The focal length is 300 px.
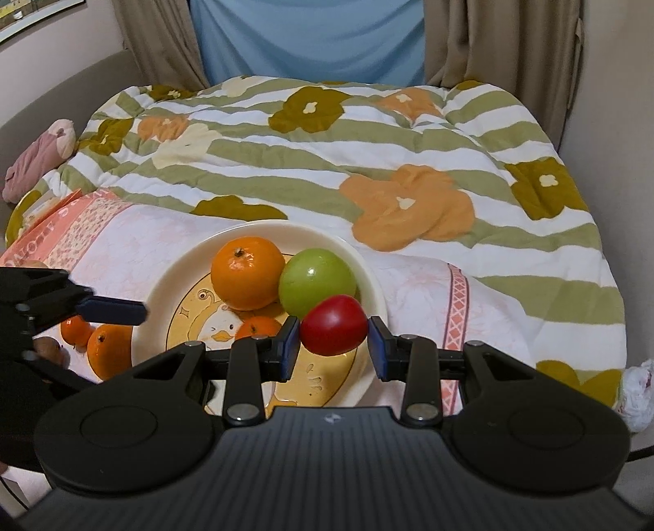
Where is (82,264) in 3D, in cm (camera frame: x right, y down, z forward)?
(-33.6, 1.7, 31.0)

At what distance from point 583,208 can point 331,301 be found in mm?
639

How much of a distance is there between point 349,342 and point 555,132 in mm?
1323

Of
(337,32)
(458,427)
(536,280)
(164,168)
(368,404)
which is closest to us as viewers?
(458,427)

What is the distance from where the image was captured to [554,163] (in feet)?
2.031

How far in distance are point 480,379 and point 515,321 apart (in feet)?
0.621

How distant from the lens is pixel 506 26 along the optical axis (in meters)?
0.693

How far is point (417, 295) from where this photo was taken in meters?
0.248

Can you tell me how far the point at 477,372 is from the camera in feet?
0.234

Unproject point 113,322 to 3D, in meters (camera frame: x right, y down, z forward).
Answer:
(-0.148, 0.047, 0.166)

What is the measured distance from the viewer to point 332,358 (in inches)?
8.39

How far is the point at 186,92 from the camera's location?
1.290m

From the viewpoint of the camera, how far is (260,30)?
3.802 ft

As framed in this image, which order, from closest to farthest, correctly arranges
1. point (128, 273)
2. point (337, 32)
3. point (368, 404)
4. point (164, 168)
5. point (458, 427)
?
point (458, 427), point (368, 404), point (128, 273), point (164, 168), point (337, 32)

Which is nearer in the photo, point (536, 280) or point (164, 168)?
point (536, 280)

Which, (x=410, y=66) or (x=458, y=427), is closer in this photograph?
(x=458, y=427)

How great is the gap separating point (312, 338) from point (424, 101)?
1012mm

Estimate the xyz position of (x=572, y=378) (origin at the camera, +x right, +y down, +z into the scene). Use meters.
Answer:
(0.364, 0.190, 0.322)

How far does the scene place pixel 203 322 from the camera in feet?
0.791

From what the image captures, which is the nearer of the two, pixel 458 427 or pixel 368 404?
pixel 458 427

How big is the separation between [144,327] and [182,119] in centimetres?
100.8

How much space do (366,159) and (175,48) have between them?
125.7cm

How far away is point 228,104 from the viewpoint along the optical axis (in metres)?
1.050
